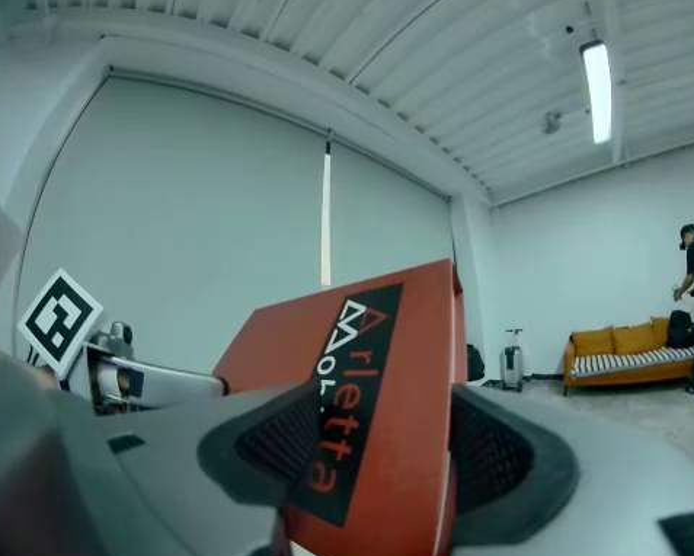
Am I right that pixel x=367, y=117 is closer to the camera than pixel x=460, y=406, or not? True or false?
False
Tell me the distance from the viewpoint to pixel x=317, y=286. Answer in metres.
1.36
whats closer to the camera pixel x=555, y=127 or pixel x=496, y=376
pixel x=555, y=127
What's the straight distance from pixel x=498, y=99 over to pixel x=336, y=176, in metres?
1.61
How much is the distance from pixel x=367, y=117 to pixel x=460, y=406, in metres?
2.03
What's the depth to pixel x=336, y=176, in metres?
1.59
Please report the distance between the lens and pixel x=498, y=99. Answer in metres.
1.31
